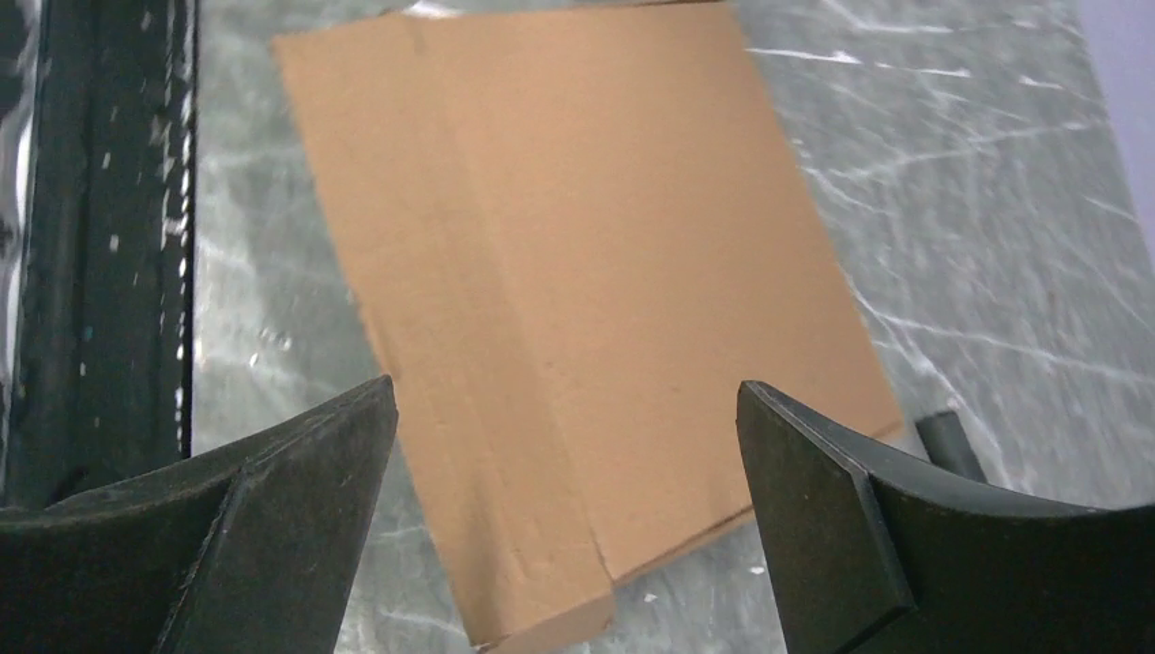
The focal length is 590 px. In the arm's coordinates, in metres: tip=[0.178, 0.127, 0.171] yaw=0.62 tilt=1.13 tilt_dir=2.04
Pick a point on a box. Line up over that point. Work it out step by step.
Box: pixel (583, 244)
Where the gripper would land: (505, 423)
Offset right in the picture: about 0.032 m
Offset up in the picture: about 0.079 m
Picture right, in the arm's axes = (cos(yaw), sin(yaw)) = (cos(0.62), sin(0.62)) = (0.814, 0.581)
Picture up, in the arm's axes = (-sin(yaw), cos(yaw)) = (-0.581, 0.814)
Move = offset right * picture right + offset up * picture up = 0.032 * (0.814, 0.581) + 0.079 * (-0.581, 0.814) = (-0.020, 0.083) m
Goal = tip + move = (0.178, 0.127) + (-0.020, 0.083) = (0.158, 0.210) m
Distance to move = sqrt((-0.020)^2 + 0.083^2) = 0.085 m
Lined up before moving (within 0.02 m)? 0.085 >= 0.02, so no
